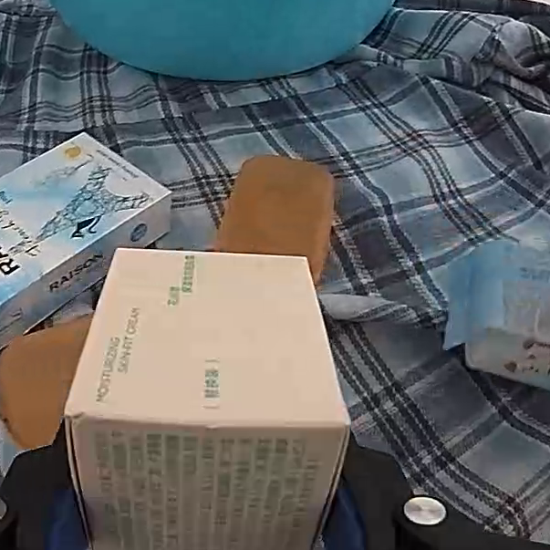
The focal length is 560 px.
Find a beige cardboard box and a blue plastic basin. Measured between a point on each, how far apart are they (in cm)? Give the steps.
Beige cardboard box: at (202, 414), depth ≈ 7.8 cm
Blue plastic basin: at (171, 2), depth ≈ 22.7 cm
Offset across the image ≈ 13.5 cm
Depth offset = 22.7 - 7.8 = 14.9 cm
Straight-line distance = sqrt(offset across the image^2 + depth offset^2) = sqrt(13.5^2 + 14.9^2) = 20.1 cm
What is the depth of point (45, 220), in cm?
20.0
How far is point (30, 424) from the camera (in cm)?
15.9
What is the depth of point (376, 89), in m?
0.294
